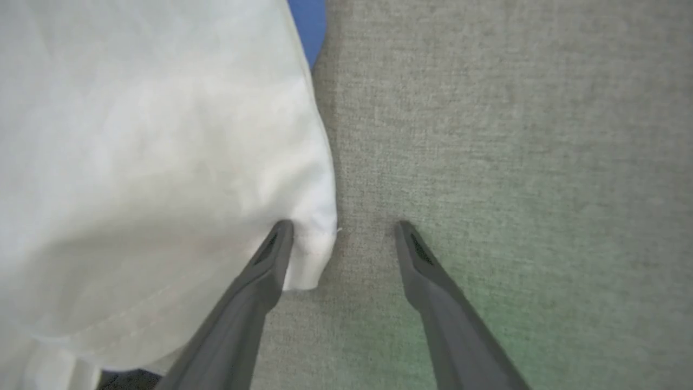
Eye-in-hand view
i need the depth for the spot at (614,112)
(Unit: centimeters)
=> 7.7 cm.
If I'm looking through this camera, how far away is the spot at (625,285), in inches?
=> 3.0 in.
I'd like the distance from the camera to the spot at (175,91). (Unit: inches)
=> 4.0 in.
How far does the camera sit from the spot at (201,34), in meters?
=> 0.097 m.
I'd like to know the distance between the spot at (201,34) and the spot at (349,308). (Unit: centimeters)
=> 11.5 cm.
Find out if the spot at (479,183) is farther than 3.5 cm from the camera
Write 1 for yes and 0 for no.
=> 1
